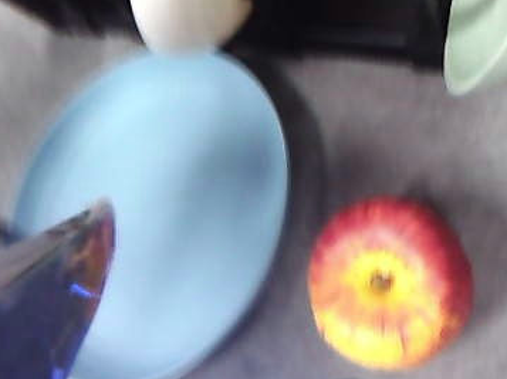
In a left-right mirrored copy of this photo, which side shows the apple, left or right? left
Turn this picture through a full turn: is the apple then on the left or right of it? right
